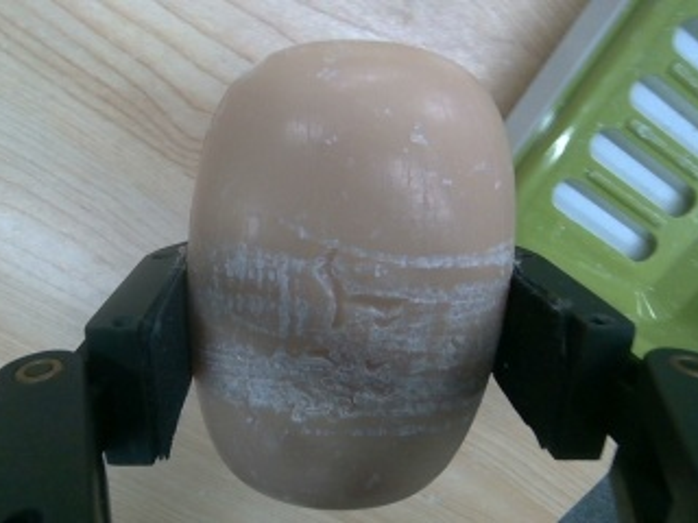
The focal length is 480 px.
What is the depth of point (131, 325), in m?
0.066
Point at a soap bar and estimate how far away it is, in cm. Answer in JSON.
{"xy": [352, 253], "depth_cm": 6.7}
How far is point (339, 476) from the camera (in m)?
0.079
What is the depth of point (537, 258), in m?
0.091
